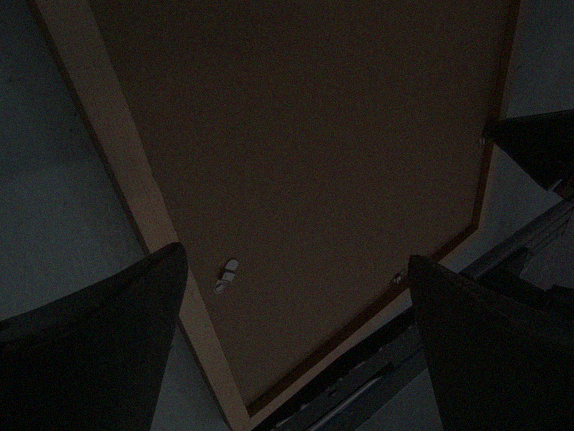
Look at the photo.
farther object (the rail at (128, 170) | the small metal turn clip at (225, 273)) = small metal turn clip
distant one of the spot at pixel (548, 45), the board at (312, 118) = spot at pixel (548, 45)
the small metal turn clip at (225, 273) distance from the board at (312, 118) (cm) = 10.7
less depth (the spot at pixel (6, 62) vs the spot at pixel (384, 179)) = spot at pixel (6, 62)
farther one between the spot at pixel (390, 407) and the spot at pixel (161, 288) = spot at pixel (390, 407)
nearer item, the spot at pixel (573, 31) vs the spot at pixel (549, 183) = spot at pixel (549, 183)
